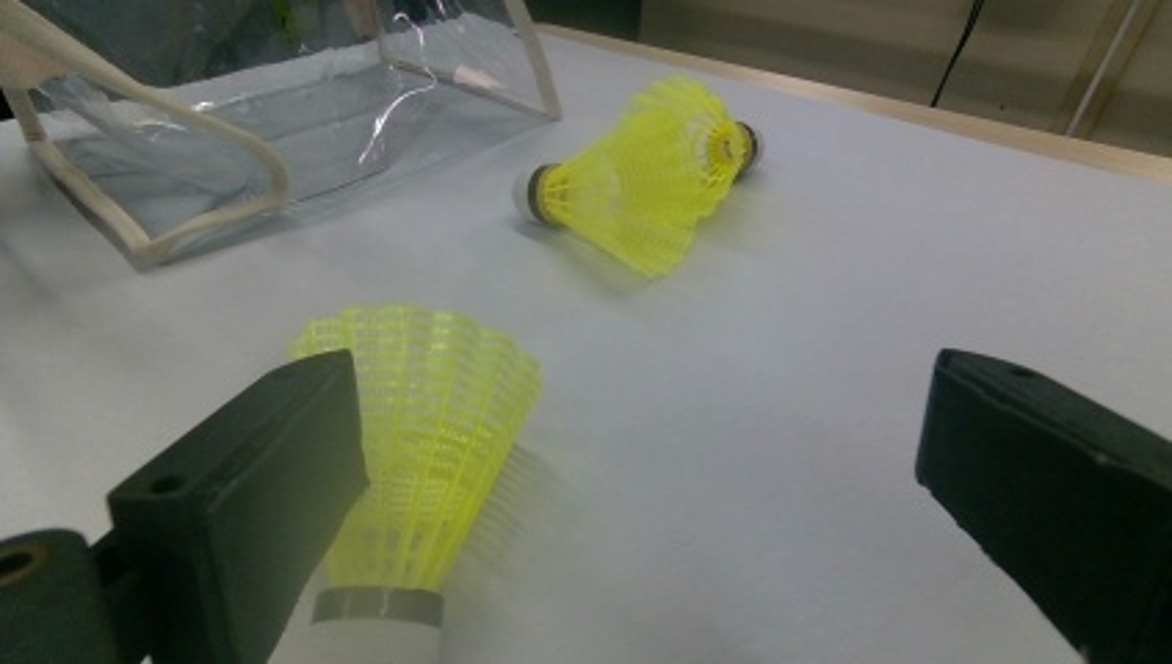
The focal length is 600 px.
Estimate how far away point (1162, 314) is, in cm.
22.2
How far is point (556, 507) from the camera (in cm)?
16.6
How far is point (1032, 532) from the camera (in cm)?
7.3
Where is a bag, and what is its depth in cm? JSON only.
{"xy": [346, 89], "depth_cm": 44.1}
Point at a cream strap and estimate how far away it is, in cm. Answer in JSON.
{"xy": [51, 53], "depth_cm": 18.3}
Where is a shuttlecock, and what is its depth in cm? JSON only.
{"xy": [631, 192], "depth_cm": 26.4}
